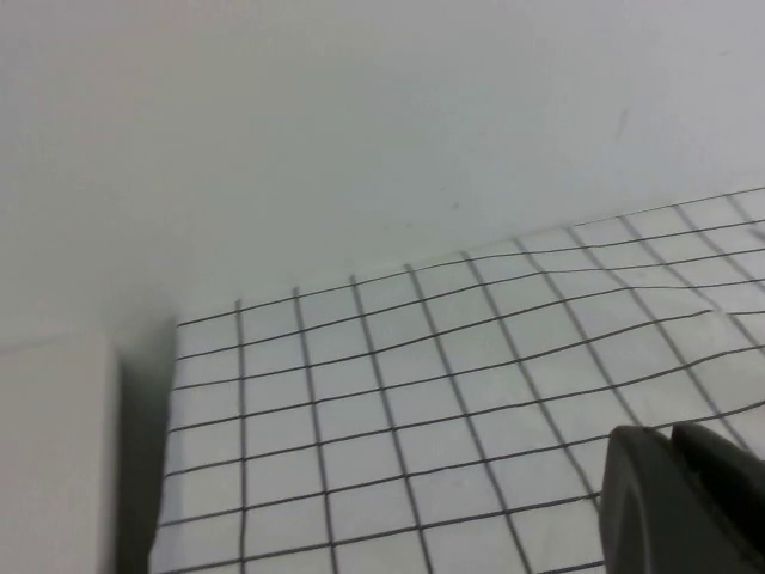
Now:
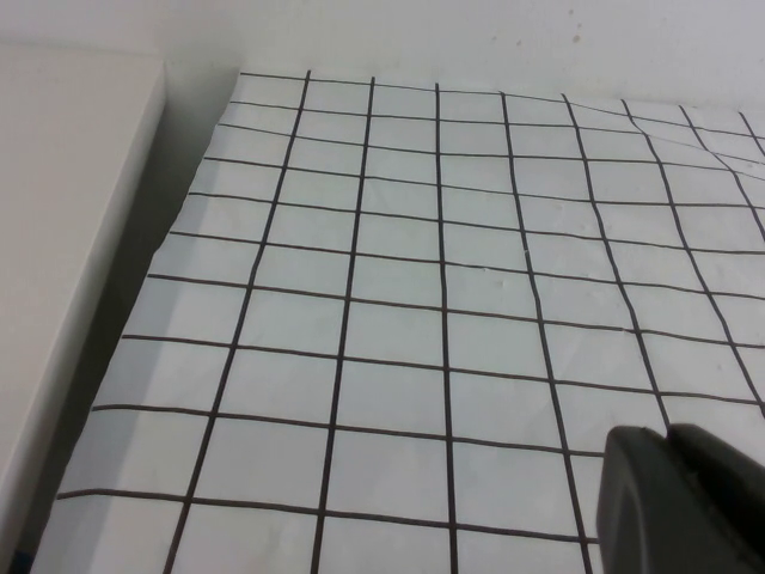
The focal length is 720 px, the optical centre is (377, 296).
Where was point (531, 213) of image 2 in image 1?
[469, 392]
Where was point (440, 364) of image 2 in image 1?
out of view
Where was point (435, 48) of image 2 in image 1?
[342, 249]
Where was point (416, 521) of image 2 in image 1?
out of view
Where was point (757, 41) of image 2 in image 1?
[614, 160]
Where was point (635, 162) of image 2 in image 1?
[543, 306]
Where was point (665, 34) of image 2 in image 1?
[533, 180]
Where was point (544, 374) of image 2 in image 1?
[522, 572]
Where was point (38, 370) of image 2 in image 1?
out of view
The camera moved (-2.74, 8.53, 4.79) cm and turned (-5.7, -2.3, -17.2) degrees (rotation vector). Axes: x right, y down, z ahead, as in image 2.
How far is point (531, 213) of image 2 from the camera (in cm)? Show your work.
Match in image 1: (469, 392)
Lens distortion: small
With the camera's turn undone = (469, 392) rotated by (5.7, 2.3, 17.2) degrees = (475, 348)
Parallax in y = 348 - 213 = 135 px
Pixels from centre = 348 - 296 = 52 px
Depth = (focal length × move down - pixels from centre × move ahead) / parallax = (720 × 8.53 - 52 × 4.79) / 135 = (6141.6 - 249.08) / 135 = 5892.52 / 135 = 43.6 cm
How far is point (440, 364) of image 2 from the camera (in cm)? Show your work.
Match in image 1: out of view, so can't triangulate
Estimated depth ≈ 33.3 cm
